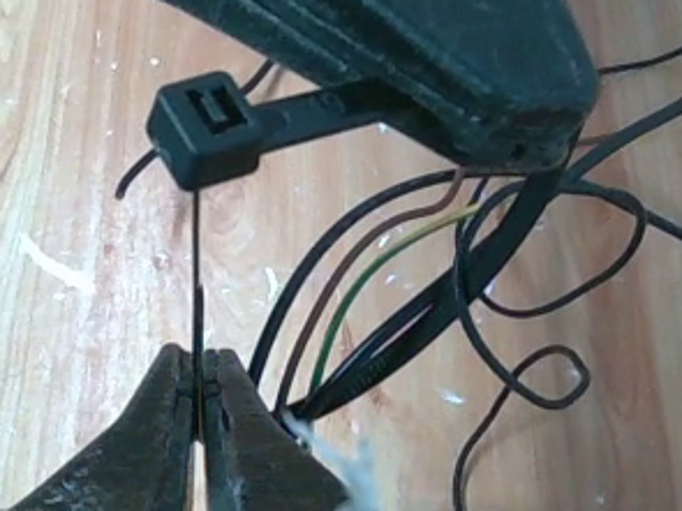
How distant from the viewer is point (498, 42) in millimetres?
84

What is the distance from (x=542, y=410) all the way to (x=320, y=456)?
2.15 inches

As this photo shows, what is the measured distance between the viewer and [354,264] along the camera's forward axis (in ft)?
0.811

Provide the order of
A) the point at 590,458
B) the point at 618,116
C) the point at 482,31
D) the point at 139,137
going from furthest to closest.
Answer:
the point at 139,137 > the point at 618,116 > the point at 590,458 > the point at 482,31

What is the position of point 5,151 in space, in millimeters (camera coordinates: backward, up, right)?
(-287, 35, -111)

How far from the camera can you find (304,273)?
0.250 metres

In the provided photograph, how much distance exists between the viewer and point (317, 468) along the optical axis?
0.314 ft

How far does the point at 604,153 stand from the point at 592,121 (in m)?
0.010

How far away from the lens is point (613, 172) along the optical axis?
241mm

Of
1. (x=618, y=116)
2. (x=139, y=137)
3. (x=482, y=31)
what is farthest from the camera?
(x=139, y=137)

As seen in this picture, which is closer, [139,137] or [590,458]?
[590,458]

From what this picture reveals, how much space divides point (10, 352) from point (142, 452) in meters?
0.182

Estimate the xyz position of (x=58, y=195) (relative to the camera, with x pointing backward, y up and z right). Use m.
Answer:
(-0.276, 0.019, -0.089)

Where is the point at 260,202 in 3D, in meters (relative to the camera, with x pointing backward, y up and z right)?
(-0.260, 0.015, -0.024)

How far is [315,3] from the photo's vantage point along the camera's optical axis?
8.5 centimetres

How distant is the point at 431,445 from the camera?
0.745 ft

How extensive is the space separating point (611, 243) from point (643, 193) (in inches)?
0.62

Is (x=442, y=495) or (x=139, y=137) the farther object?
(x=139, y=137)

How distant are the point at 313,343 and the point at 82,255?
79 mm

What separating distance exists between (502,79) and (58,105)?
0.772ft

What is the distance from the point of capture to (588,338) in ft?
0.749

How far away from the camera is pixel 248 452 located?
3.86 inches

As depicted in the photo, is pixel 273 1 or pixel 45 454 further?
pixel 45 454
